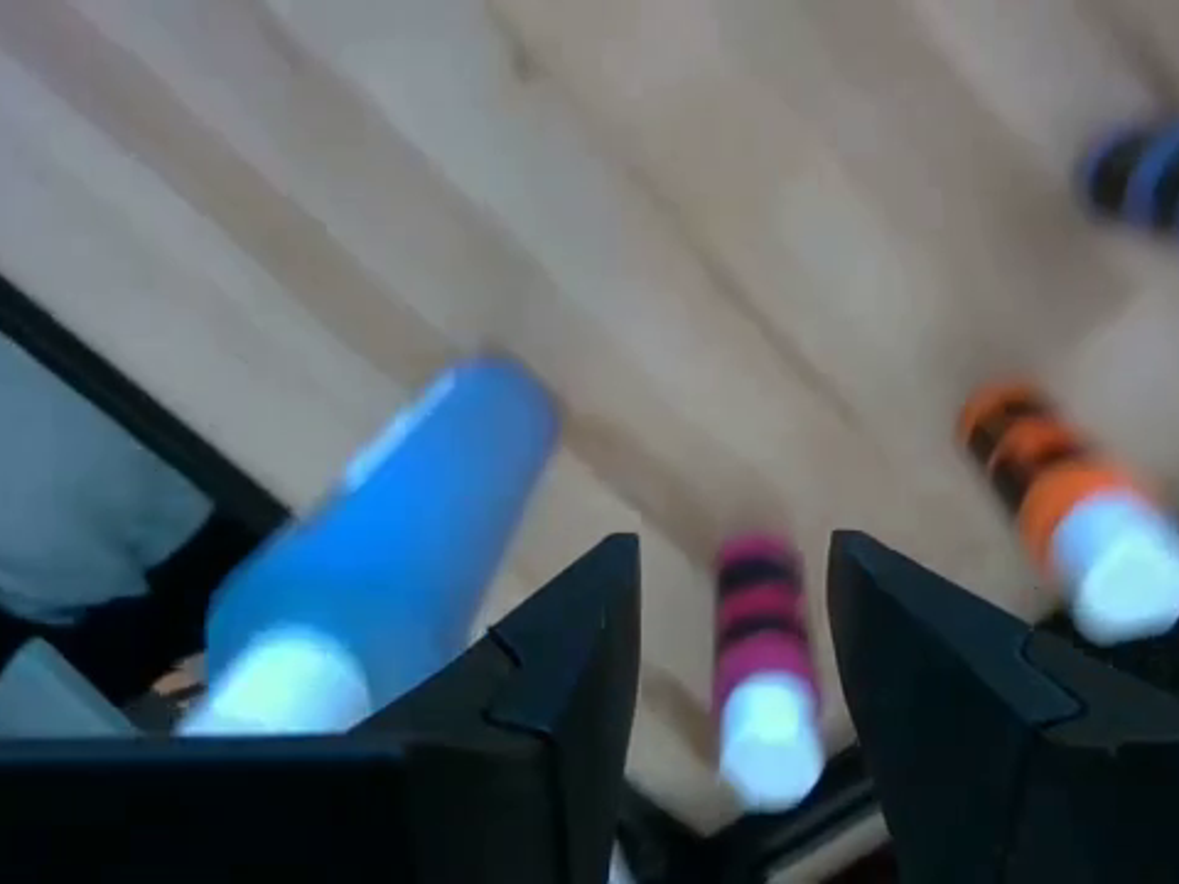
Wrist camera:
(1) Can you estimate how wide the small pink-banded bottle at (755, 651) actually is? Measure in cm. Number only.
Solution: 3.1
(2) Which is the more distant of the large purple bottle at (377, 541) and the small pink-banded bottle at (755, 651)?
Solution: small pink-banded bottle
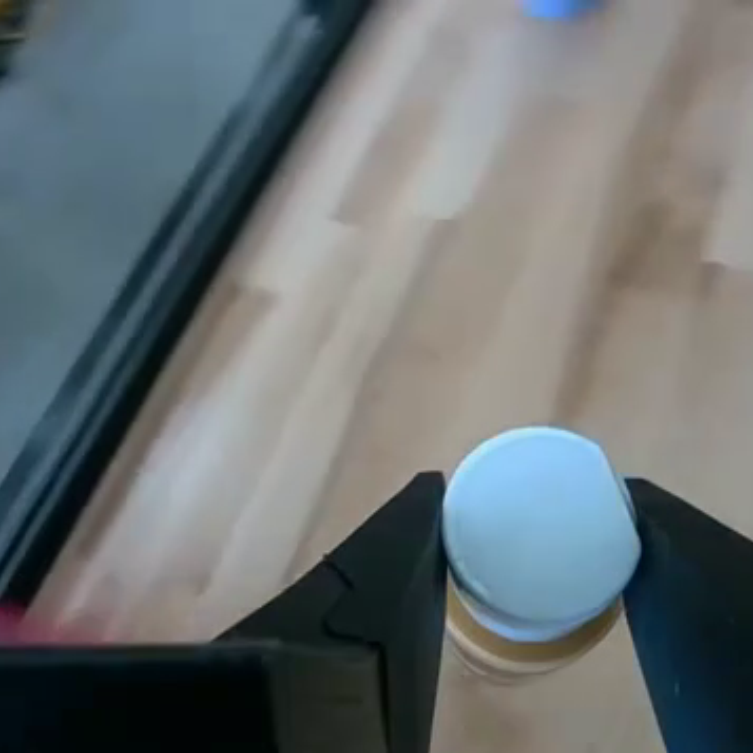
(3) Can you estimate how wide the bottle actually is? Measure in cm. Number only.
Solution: 2.5
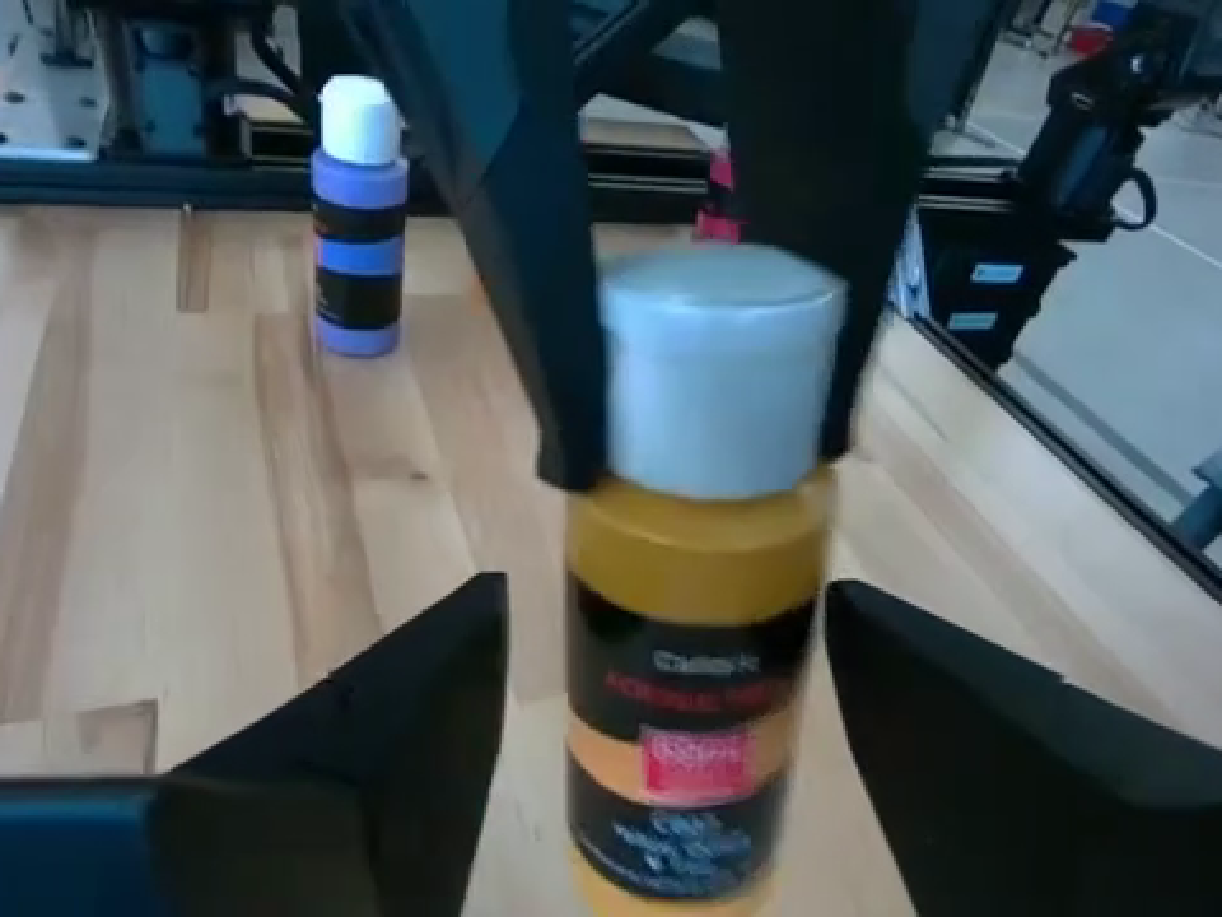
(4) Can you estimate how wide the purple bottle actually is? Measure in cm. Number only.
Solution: 3.2
